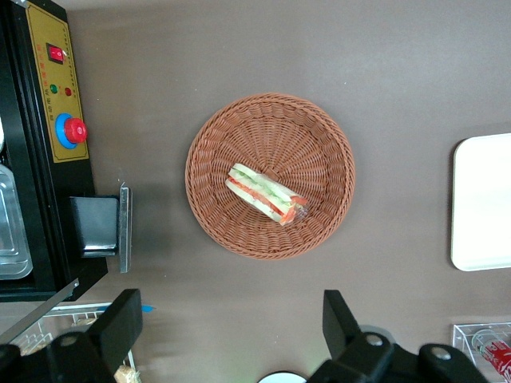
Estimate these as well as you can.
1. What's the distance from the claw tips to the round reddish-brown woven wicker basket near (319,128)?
41.7 cm
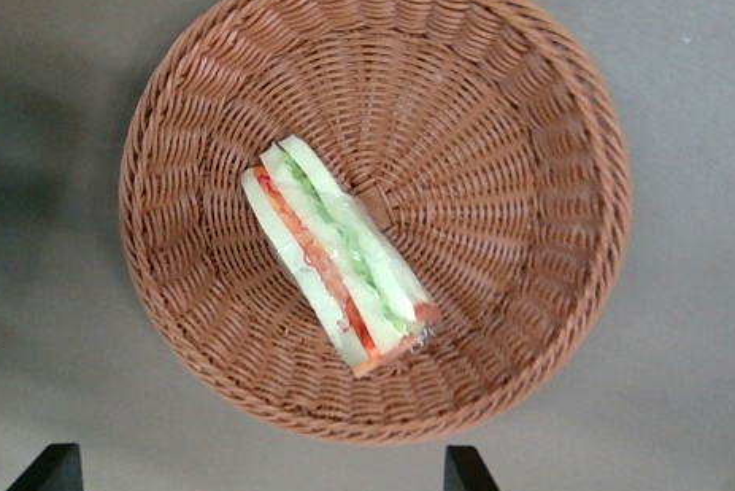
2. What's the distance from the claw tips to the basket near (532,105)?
27.4 cm
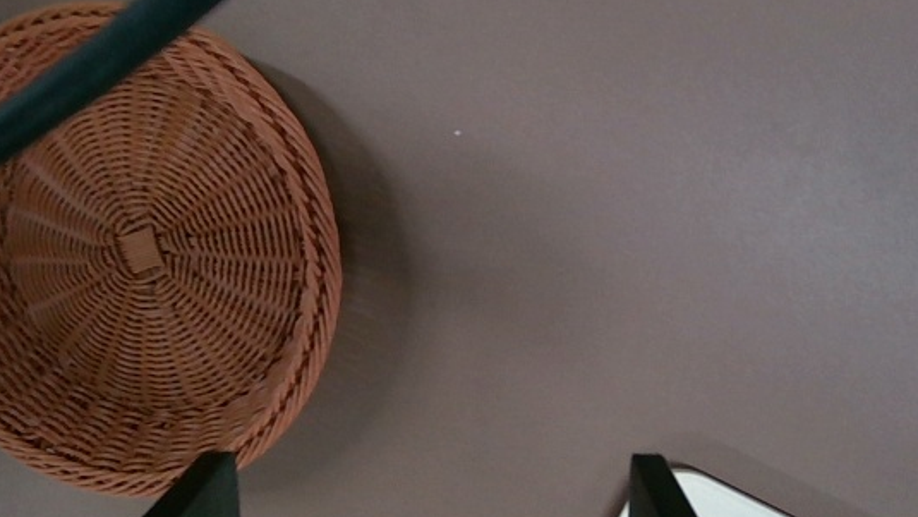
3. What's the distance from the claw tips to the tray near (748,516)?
30.7 cm
